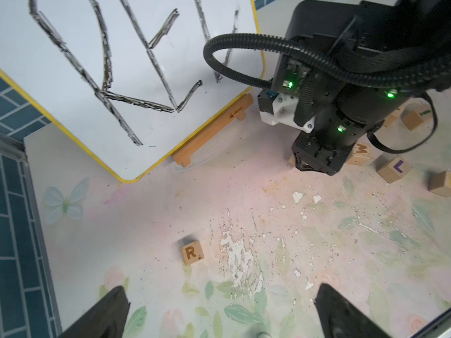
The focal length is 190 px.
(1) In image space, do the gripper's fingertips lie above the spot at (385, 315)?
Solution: Yes.
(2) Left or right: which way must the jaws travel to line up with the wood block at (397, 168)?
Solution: Right.
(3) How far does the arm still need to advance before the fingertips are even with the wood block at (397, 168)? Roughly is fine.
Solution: Approx. 24 centimetres.
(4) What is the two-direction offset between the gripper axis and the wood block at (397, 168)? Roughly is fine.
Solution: Right by 31 centimetres / down by 5 centimetres.
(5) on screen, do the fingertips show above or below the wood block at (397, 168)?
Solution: Below.
